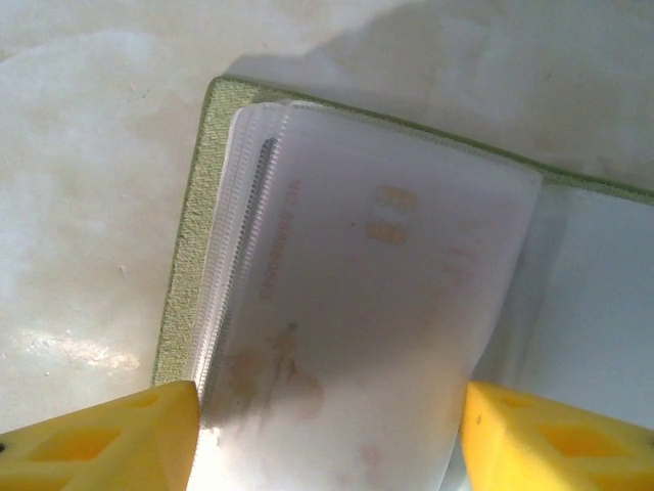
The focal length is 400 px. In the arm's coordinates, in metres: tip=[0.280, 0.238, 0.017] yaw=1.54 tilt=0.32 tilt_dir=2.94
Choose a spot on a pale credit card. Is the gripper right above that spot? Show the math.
Pale credit card: pixel (388, 266)
Going straight down, the gripper lands at: (329, 401)
Offset right in the image ≈ 0.013 m
Offset up in the image ≈ 0.032 m
Image right, in the arm's axes = (cos(yaw), sin(yaw)) = (cos(1.54), sin(1.54)) = (0.031, 1.000)
Image up, in the arm's axes = (-sin(yaw), cos(yaw)) = (-1.000, 0.031)
Move = offset right × image right + offset up × image up = 0.013 × (0.031, 1.000) + 0.032 × (-1.000, 0.031) = (-0.032, 0.014) m
Goal = tip + move = (0.280, 0.238) + (-0.032, 0.014) = (0.248, 0.252) m
Length of the move = √((-0.032)² + 0.014²) = 0.035 m
Lined up (within 0.02 m)? 0.035 ≥ 0.02, so no
